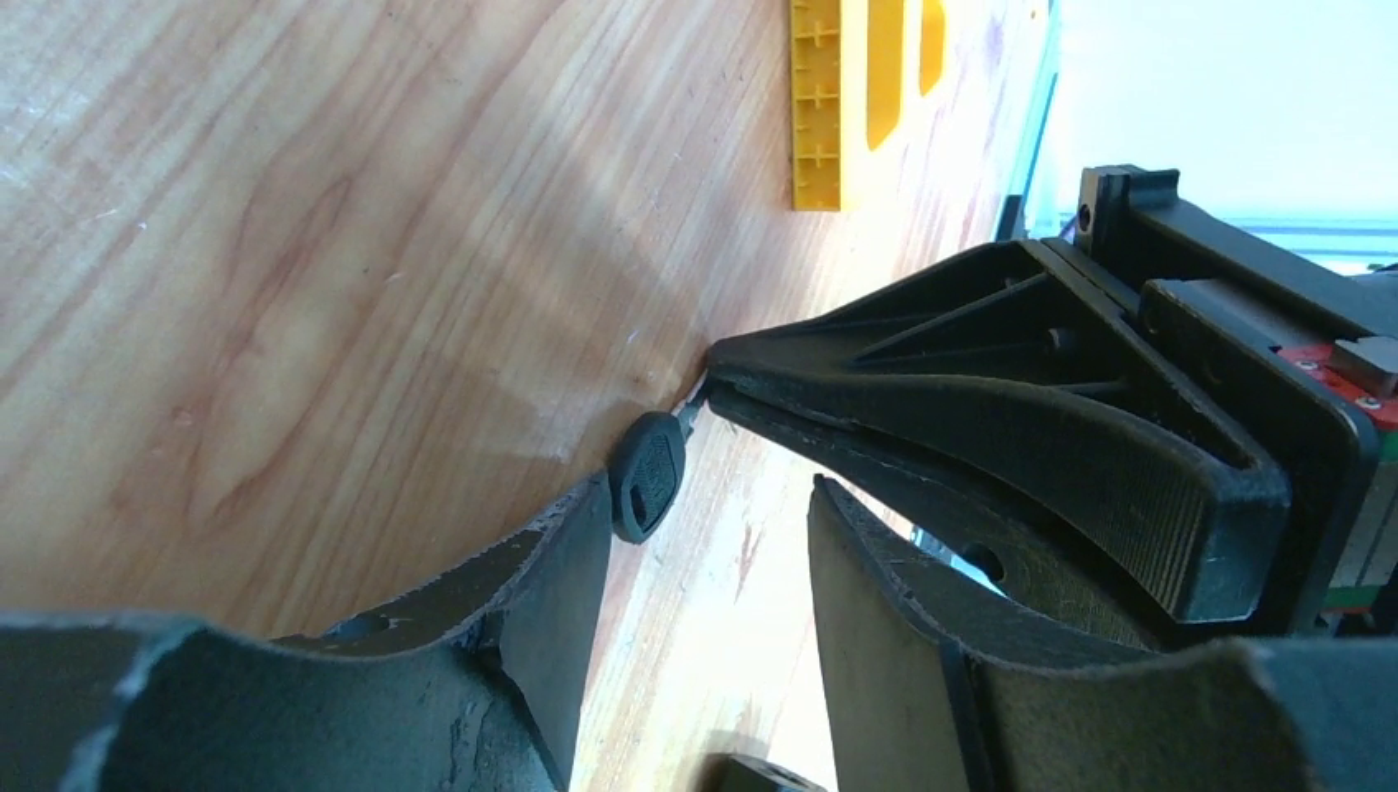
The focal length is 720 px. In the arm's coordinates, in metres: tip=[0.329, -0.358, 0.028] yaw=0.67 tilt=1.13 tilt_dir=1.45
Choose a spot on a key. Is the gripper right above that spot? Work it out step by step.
Key: at (648, 479)
Where the gripper would land: (705, 486)
Error right in the image ≈ 0.003 m
Error up in the image ≈ -0.003 m
Image right, in the arm's axes = (cos(yaw), sin(yaw)) = (cos(0.67), sin(0.67)) = (0.784, 0.621)
Image up, in the arm's axes = (-sin(yaw), cos(yaw)) = (-0.621, 0.784)
Move = error right × image right + error up × image up = 0.003 × (0.784, 0.621) + (-0.003) × (-0.621, 0.784) = (0.004, 0.000) m
Target = tip + move = (0.329, -0.358) + (0.004, 0.000) = (0.333, -0.358) m
Length of the move = √(0.004² + 0.000²) = 0.004 m
Lined up (within 0.02 m)? 0.004 < 0.02, so yes
